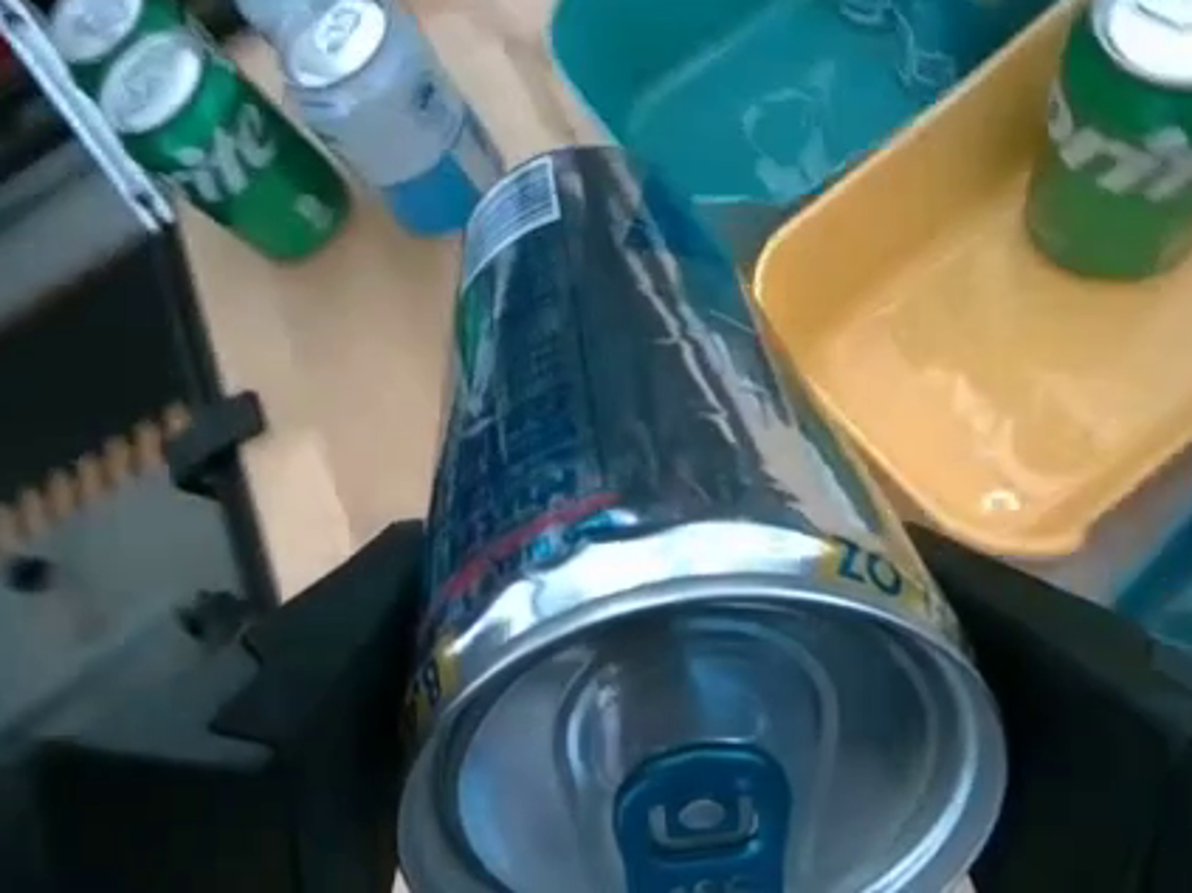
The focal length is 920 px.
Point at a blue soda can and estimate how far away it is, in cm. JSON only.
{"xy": [390, 116], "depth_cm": 38.8}
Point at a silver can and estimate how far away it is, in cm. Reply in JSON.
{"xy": [703, 708], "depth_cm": 7.4}
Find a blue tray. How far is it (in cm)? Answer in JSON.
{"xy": [722, 71], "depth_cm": 46.0}
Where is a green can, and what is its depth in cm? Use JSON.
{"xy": [1184, 49], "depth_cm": 26.1}
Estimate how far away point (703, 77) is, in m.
0.462
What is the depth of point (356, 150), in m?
0.403
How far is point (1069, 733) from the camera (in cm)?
7.3
